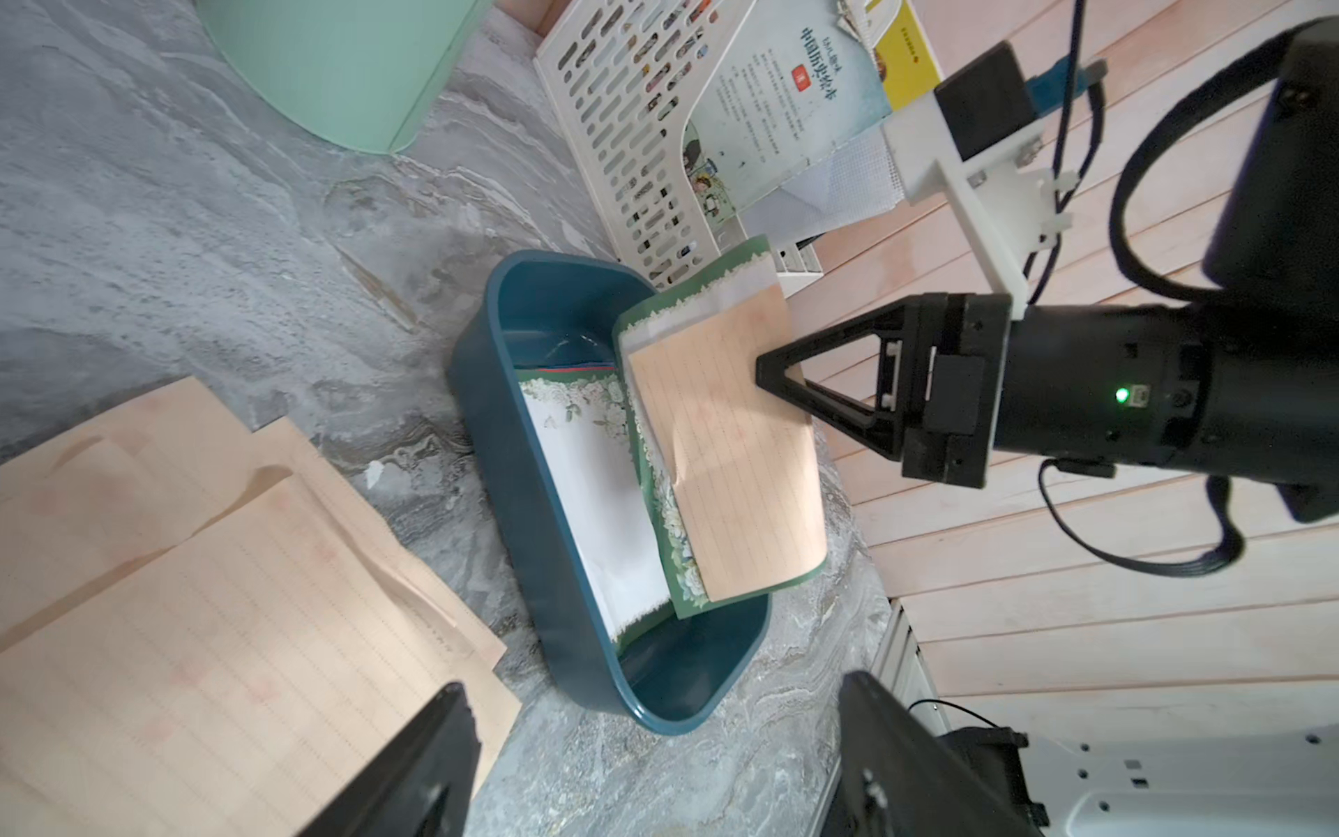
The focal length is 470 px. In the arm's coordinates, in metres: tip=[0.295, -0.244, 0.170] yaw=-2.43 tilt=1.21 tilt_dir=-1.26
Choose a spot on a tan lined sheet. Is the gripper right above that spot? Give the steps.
Tan lined sheet: at (736, 440)
Going straight down, the gripper lands at: (377, 721)
Offset right in the image ≈ 0.099 m
Offset up in the image ≈ 0.117 m
Image right, in the arm's axes = (cos(yaw), sin(yaw)) = (cos(-2.43), sin(-2.43)) = (-0.757, -0.653)
Image up, in the arm's axes = (-sin(yaw), cos(yaw)) = (0.653, -0.757)
Move = offset right × image right + offset up × image up = 0.099 × (-0.757, -0.653) + 0.117 × (0.653, -0.757) = (0.001, -0.153) m
Target = tip + move = (0.295, -0.244) + (0.001, -0.153) = (0.296, -0.397) m
Distance to move = √(0.001² + (-0.153)²) = 0.153 m
Lined up (within 0.02 m)? 0.153 ≥ 0.02, so no
